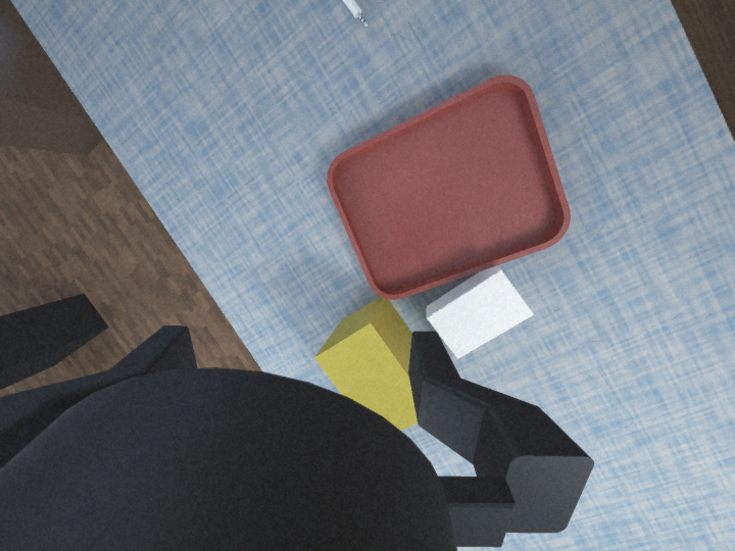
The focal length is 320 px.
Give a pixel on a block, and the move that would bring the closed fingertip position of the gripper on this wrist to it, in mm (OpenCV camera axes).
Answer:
(373, 361), offset (28, 49, 169)

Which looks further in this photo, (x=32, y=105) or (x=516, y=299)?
(x=32, y=105)

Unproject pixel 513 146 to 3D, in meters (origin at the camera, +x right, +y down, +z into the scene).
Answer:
(0.137, -0.121, 0.299)

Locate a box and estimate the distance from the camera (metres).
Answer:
[477, 311], 0.306 metres

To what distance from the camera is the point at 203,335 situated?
1.285 m

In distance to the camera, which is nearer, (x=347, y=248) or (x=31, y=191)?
(x=347, y=248)

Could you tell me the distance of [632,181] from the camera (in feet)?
0.953

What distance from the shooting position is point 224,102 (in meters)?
0.343

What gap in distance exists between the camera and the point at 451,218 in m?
0.324

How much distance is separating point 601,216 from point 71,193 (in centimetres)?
169.1

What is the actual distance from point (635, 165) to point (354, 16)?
29.3 centimetres

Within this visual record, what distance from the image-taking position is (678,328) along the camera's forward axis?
0.312 metres

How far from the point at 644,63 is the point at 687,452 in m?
0.387

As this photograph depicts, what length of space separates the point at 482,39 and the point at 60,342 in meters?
1.610

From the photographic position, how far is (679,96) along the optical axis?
27.0cm

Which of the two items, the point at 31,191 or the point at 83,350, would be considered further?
the point at 83,350

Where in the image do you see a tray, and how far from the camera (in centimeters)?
(451, 190), 31.8 centimeters

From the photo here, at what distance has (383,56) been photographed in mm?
305

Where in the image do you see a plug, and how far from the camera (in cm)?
[355,10], 29.3 cm

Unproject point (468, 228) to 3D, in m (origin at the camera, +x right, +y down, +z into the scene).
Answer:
(0.102, -0.048, 0.323)

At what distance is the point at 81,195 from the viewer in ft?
4.068
